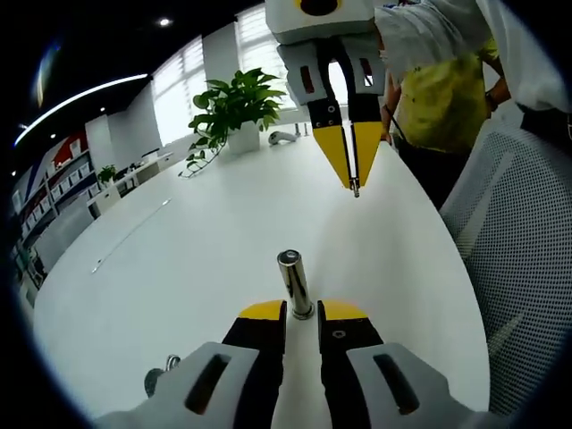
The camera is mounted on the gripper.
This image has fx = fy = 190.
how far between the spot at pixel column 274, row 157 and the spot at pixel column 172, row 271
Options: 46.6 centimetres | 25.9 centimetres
46.6 centimetres
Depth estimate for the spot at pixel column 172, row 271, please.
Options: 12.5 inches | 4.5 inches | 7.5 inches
7.5 inches
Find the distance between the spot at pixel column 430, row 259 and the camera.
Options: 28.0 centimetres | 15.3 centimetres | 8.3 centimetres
15.3 centimetres
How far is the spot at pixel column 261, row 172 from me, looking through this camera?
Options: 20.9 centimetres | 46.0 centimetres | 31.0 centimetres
46.0 centimetres
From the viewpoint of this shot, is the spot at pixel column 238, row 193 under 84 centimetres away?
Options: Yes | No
Yes
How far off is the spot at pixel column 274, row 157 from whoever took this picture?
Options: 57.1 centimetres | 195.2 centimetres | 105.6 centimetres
57.1 centimetres
